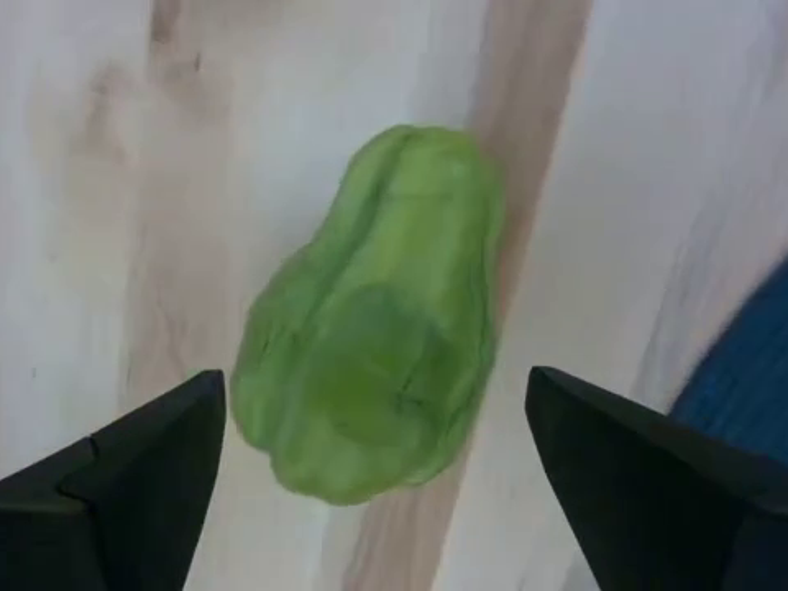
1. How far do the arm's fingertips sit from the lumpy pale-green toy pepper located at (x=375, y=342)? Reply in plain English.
Distance from the claw tips to the lumpy pale-green toy pepper located at (x=375, y=342) is estimated at 0.6in.
